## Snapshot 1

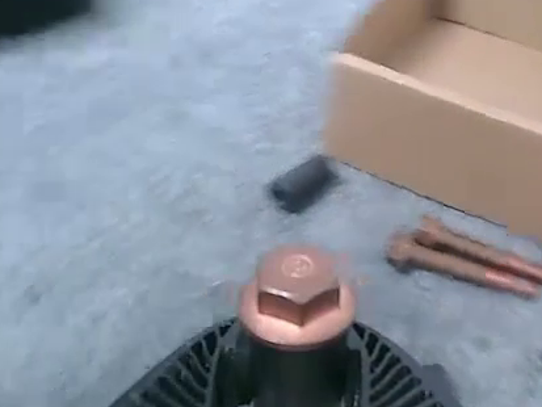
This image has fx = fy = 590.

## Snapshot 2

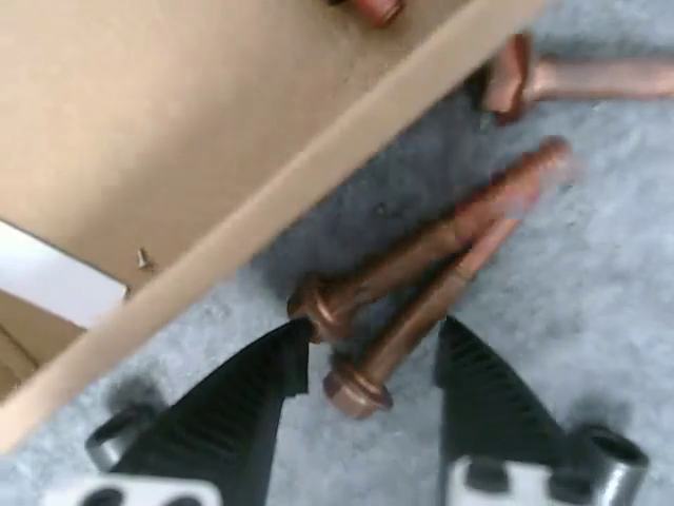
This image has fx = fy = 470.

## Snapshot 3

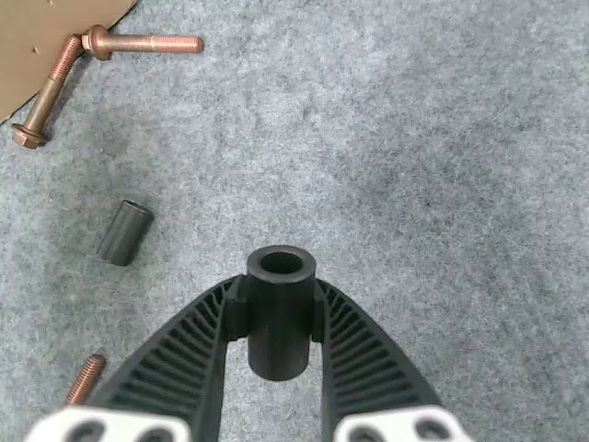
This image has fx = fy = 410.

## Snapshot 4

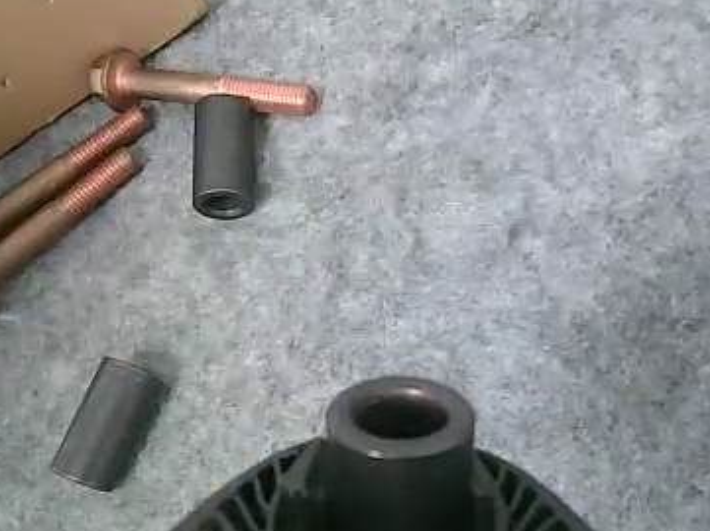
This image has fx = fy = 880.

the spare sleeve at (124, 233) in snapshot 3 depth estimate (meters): 0.23
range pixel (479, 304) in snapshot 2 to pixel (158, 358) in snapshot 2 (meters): 0.09
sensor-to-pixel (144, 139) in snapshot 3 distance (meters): 0.25
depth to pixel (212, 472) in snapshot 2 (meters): 0.08
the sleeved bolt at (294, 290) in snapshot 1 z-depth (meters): 0.11
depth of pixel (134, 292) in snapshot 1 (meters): 0.28
